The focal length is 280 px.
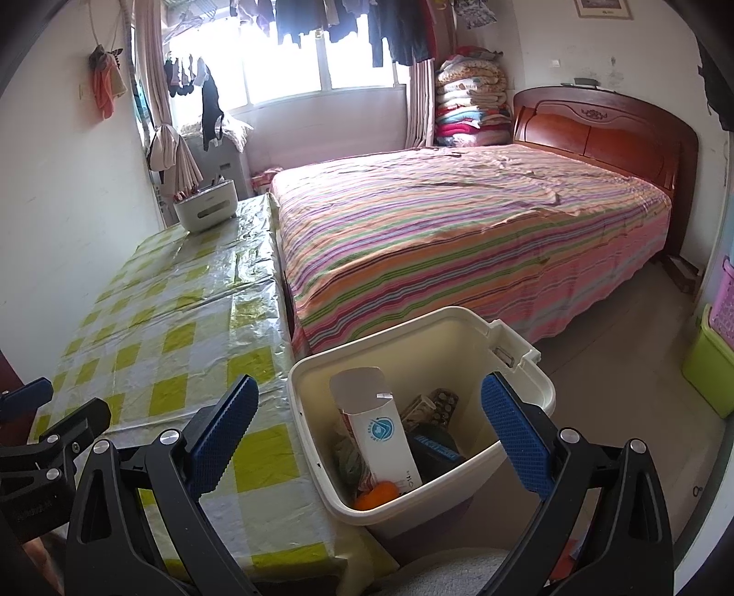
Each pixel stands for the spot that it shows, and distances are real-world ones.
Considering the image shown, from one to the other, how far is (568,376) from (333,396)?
2.757ft

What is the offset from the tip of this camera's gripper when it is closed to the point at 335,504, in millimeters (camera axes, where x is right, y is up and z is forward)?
(-24, -105, 27)

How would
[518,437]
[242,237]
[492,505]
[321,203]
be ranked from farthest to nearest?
[321,203], [242,237], [492,505], [518,437]

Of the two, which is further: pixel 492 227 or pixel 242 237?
pixel 242 237

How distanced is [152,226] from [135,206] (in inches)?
8.22

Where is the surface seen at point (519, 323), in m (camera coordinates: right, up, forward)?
(0.373, -0.058, 0.626)

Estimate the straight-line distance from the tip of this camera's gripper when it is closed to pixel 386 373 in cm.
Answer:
19.3

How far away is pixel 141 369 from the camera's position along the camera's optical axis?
29.6cm

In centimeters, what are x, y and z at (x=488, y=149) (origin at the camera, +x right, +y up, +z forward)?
(85.0, 107.7, 166.9)

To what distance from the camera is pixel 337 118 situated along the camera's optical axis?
8.072ft

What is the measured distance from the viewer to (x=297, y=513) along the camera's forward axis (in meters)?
0.159

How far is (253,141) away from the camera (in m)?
2.280

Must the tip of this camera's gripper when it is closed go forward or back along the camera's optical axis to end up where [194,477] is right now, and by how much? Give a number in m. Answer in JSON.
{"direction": "back", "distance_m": 0.073}

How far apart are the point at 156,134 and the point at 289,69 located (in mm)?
1587

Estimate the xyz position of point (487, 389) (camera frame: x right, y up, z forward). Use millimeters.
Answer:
(48, -36, 104)

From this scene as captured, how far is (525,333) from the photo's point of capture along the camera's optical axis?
0.658 metres

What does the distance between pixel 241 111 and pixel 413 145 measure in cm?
185.3

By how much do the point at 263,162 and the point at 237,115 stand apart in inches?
23.33

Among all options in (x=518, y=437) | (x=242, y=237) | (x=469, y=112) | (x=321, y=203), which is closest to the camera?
(x=518, y=437)

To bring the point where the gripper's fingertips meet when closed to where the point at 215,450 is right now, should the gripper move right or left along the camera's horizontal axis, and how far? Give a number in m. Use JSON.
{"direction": "left", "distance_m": 0.051}

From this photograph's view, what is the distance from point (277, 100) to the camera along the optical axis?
7.045ft

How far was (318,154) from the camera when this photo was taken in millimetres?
2601

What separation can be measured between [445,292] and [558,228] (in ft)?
1.202

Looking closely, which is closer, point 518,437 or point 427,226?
point 518,437

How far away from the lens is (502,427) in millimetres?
87

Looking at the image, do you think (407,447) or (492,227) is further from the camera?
(492,227)

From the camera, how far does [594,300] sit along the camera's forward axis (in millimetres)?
771
